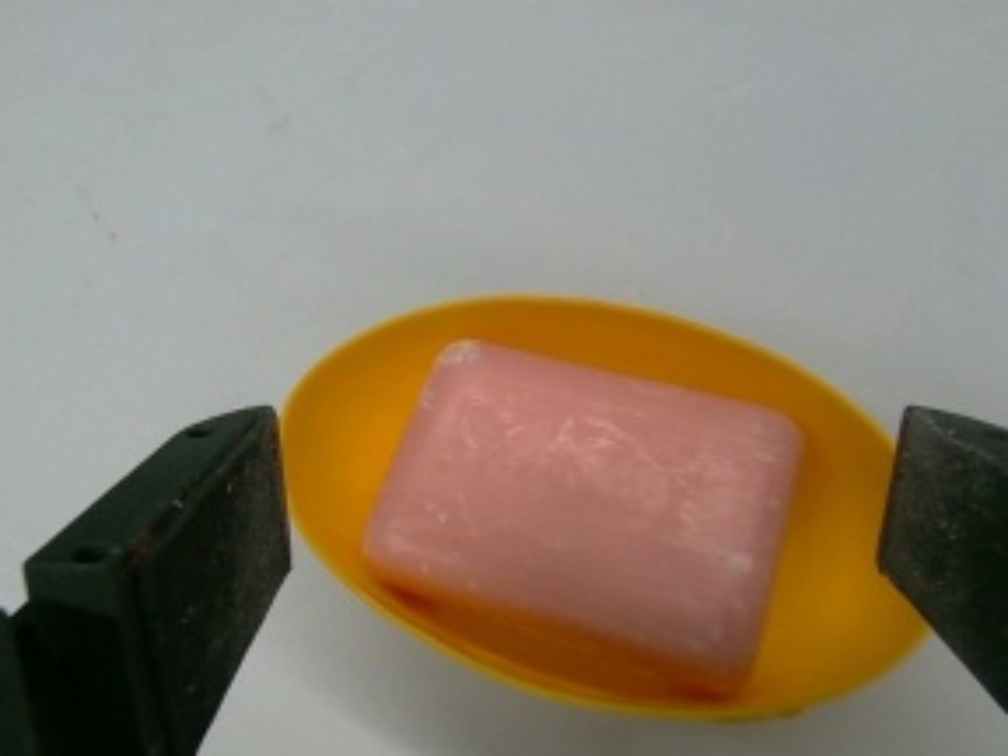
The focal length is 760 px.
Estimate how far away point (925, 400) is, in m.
0.195
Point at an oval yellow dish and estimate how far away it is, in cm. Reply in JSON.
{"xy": [845, 624], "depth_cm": 13.5}
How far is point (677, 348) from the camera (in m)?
0.154
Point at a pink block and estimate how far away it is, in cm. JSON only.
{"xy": [579, 512], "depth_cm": 14.0}
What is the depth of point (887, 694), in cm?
16.8
